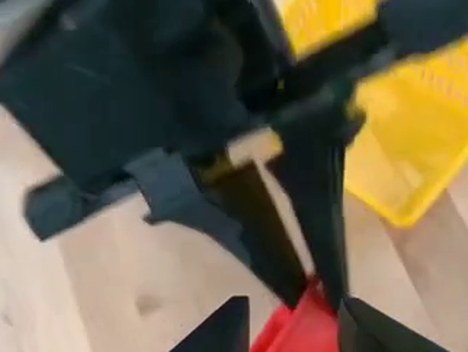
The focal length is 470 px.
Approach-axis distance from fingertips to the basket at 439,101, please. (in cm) approx. 24.1 cm
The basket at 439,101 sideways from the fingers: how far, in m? 0.118 m right
